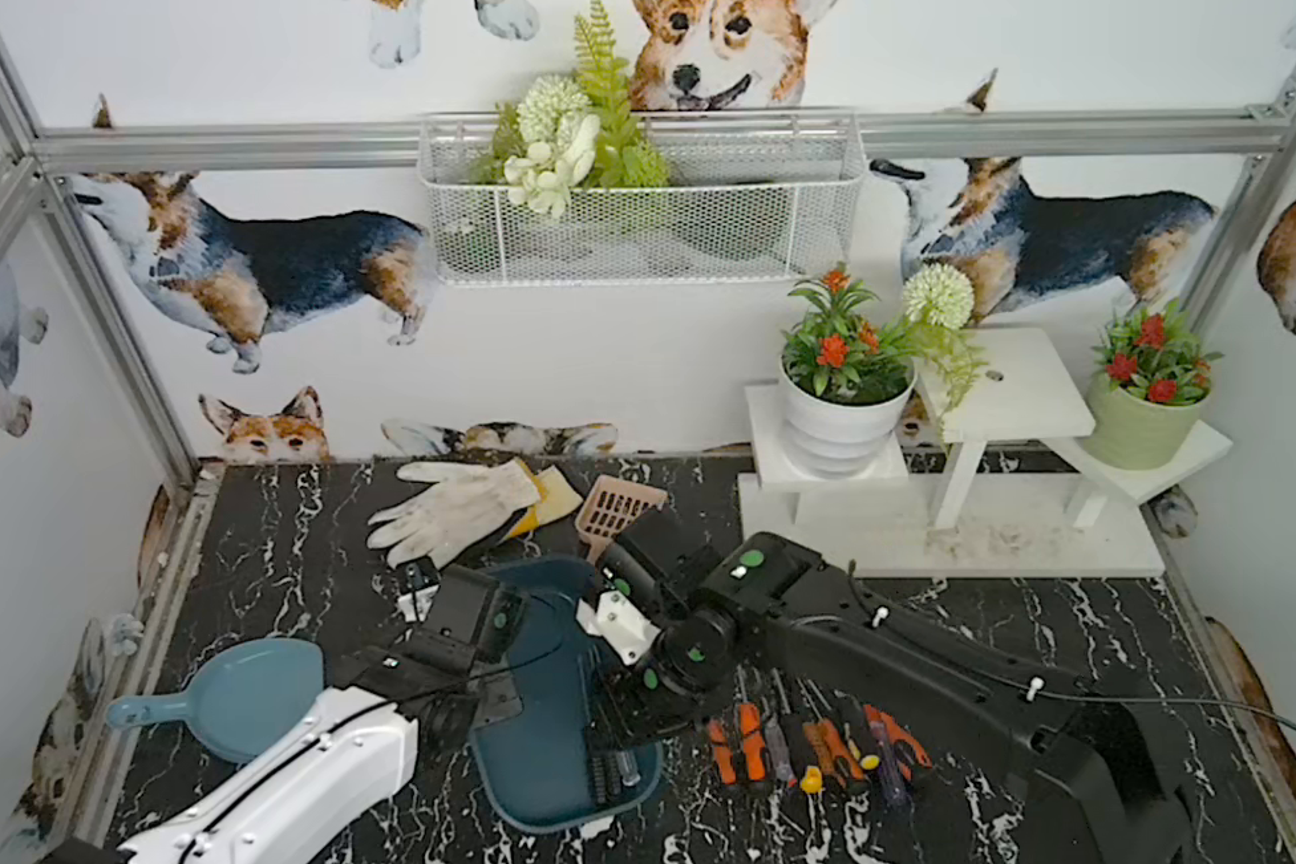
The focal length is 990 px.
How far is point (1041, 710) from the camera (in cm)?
52.9
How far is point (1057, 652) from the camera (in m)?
1.058
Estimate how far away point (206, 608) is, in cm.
110.7
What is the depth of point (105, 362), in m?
1.103
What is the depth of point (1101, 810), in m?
0.498
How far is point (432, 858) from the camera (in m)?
0.914
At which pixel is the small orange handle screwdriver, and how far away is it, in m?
(835, 741), 0.967 m
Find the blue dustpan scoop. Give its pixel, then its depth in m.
(227, 700), 1.029 m
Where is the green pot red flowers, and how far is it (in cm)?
(1146, 394), 93.8 cm
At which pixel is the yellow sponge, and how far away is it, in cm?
(557, 494), 119.1 cm
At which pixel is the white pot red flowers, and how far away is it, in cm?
(846, 377), 88.9 cm
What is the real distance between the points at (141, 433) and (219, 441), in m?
0.093
